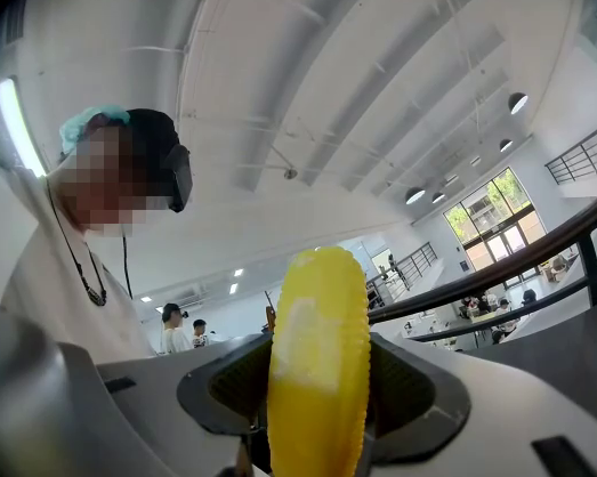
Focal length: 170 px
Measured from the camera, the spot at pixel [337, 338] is 6.5 centimeters away.
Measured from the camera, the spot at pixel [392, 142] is 281.1 centimeters away.
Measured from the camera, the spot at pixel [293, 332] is 7.1 centimeters away.
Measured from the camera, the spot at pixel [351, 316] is 7.0 centimeters away.
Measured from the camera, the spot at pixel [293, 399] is 5.7 centimeters away.
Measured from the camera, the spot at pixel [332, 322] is 6.9 centimeters away.
